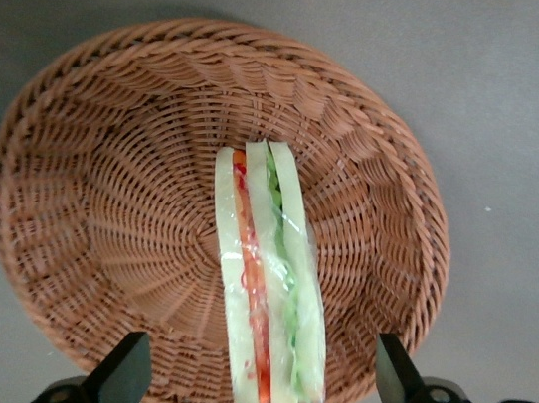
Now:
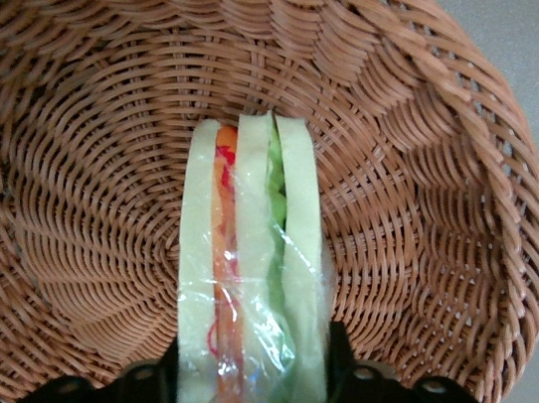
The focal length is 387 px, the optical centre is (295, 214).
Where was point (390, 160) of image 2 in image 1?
[348, 168]
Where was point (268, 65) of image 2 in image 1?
[264, 108]
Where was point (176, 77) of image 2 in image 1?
[203, 118]
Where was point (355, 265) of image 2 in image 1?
[329, 241]
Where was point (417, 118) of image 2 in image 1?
[358, 142]
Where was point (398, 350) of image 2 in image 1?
[365, 304]
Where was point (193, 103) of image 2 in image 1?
[215, 135]
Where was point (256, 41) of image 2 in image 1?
[255, 94]
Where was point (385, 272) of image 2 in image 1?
[351, 246]
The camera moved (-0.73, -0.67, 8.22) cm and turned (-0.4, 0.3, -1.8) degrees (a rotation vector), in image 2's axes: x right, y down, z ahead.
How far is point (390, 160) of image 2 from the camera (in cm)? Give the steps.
In image 1: (348, 168)
Lens distortion: small
Corrected for the turn = (348, 168) rotated by (0.4, -0.3, 1.8) degrees = (347, 167)
Disparity in x = 347 - 390 = -43 px
Pixels from centre = 347 - 295 = 52 px
Depth = (focal length × move right - pixels from centre × move ahead) / disparity = (387 × (-0.73) - 52 × 8.22) / (-43) = (-282.51 - 427.44) / (-43) = -709.95 / (-43) = 16.5 cm
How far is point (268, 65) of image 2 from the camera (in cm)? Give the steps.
In image 1: (264, 108)
Lens distortion: small
Corrected for the turn = (264, 108) rotated by (0.4, -0.3, 1.8) degrees = (265, 104)
Disparity in y = 104 - 65 = 39 px
Pixels from centre = 104 - 214 = -110 px
Depth = (focal length × move down - pixels from centre × move ahead) / disparity = (387 × (-0.67) - (-110) × 8.22) / 39 = (-259.29 - (-904.2)) / 39 = 644.91 / 39 = 16.5 cm
